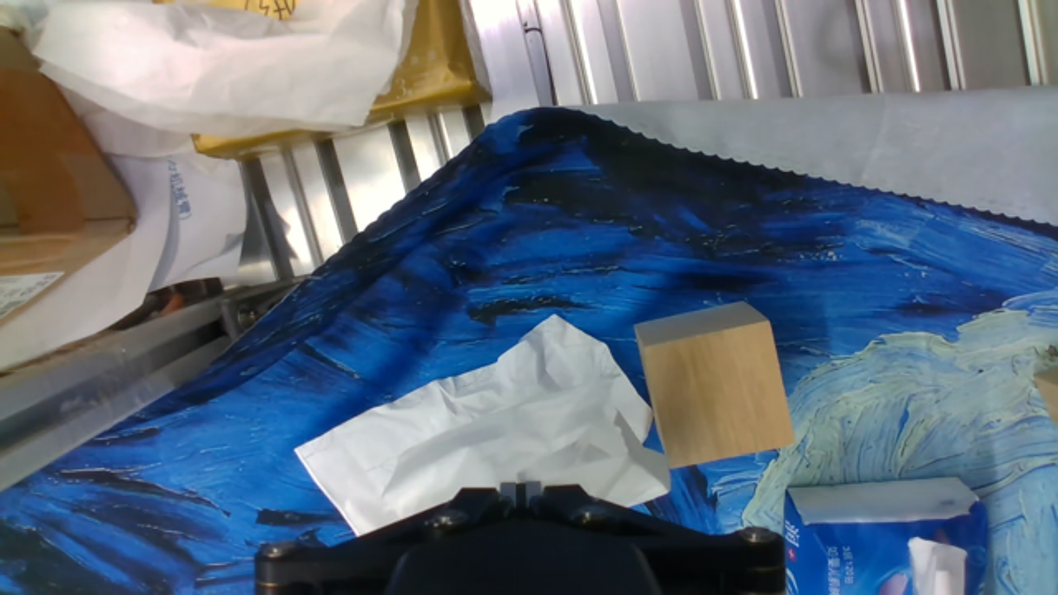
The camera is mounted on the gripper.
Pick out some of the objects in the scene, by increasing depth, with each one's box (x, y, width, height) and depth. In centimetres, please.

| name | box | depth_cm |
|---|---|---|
| white paper sheet | [35, 0, 382, 136] | 28.0 |
| cardboard box | [155, 0, 334, 159] | 33.1 |
| cardboard box | [0, 28, 137, 298] | 34.1 |
| wooden block | [635, 302, 159, 166] | 34.4 |
| blue tissue pack | [784, 478, 205, 117] | 36.6 |
| white paper sheet | [584, 88, 474, 137] | 37.1 |
| white paper sheet | [0, 180, 170, 190] | 38.8 |
| white paper sheet | [114, 154, 132, 137] | 38.9 |

